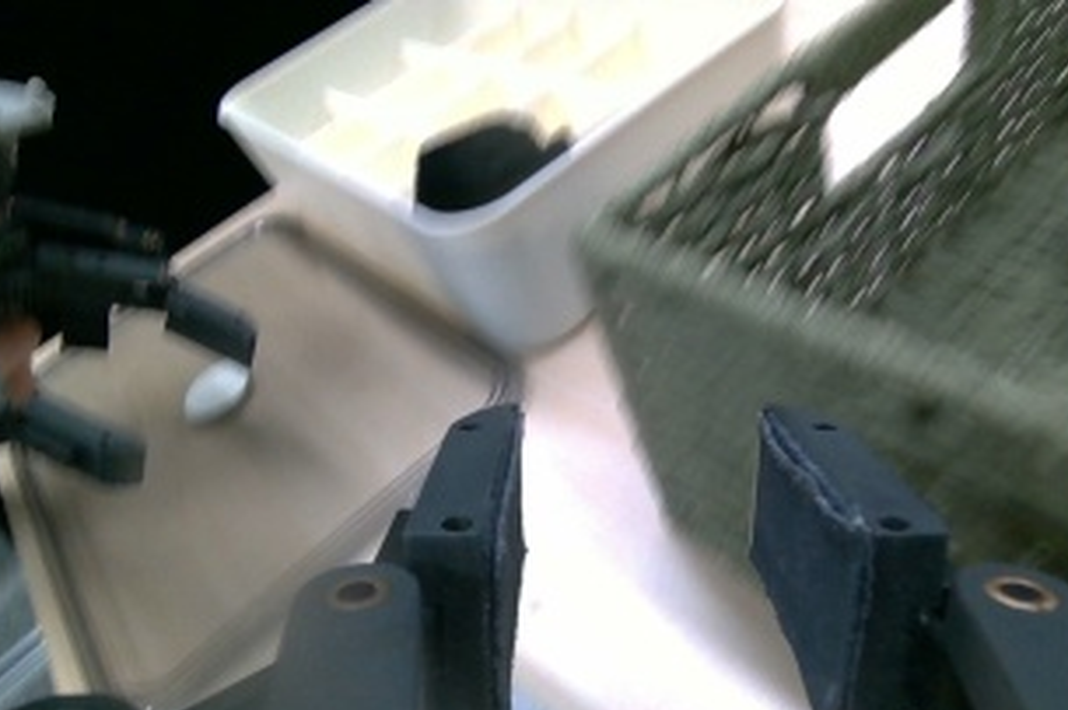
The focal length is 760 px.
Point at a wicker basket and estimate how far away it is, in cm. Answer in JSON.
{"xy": [870, 299], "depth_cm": 27.6}
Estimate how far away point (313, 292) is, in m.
0.424
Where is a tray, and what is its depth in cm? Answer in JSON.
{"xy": [180, 554], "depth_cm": 31.7}
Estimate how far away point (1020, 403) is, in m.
0.111
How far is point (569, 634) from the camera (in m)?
0.239
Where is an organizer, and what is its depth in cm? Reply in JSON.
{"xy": [618, 71], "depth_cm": 42.0}
